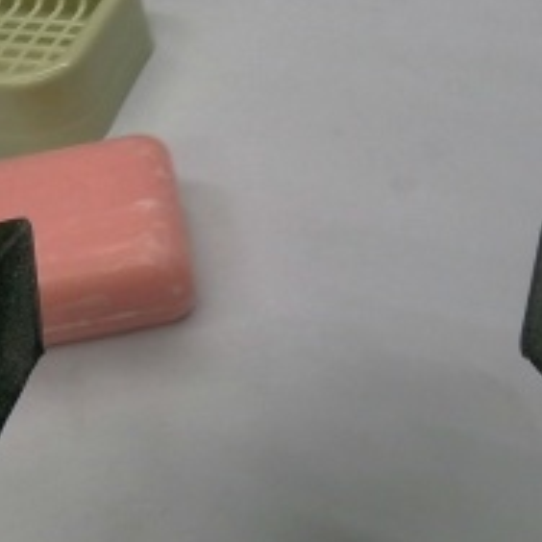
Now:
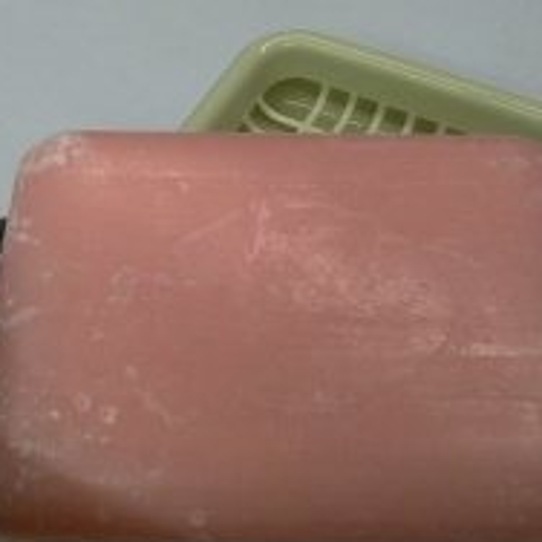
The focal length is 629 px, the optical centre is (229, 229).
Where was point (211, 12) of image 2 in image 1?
out of view
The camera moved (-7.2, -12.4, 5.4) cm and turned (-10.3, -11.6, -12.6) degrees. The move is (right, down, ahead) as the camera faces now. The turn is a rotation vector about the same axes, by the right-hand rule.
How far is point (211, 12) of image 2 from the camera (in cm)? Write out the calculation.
Same point in image 1: out of view, so can't triangulate
Depth ≈ 26.1 cm
